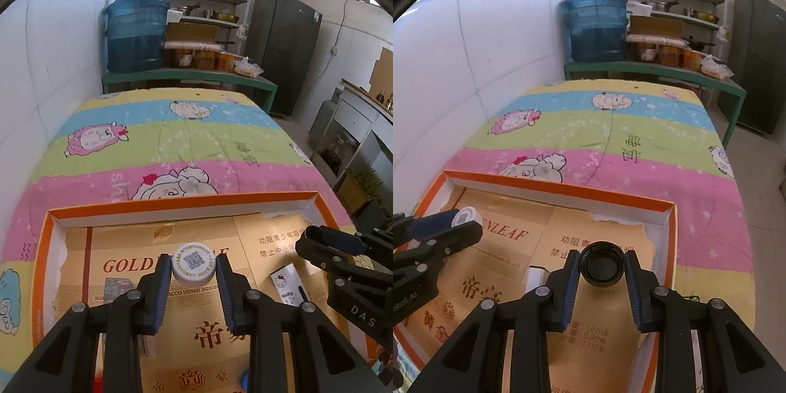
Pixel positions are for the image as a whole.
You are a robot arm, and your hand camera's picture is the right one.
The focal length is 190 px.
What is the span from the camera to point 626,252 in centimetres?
10.9

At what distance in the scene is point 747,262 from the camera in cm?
12.6

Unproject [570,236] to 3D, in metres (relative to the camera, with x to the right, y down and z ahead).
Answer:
(-0.017, 0.035, 0.165)

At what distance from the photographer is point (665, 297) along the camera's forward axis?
0.062m

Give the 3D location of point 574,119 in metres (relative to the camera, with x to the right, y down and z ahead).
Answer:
(-0.029, -0.137, 0.311)

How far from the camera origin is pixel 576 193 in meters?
0.166

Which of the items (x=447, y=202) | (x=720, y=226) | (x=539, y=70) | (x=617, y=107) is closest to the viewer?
(x=720, y=226)

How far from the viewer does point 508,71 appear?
40.6cm

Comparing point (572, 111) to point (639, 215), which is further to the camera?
point (572, 111)

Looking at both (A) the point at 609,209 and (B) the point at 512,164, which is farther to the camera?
(B) the point at 512,164

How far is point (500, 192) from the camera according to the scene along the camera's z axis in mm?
202

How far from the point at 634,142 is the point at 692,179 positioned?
97 mm

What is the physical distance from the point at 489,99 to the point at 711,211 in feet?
1.693

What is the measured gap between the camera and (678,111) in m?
0.320

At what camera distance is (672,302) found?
5.8cm

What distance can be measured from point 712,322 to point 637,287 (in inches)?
1.44

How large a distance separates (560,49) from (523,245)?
2.708 ft
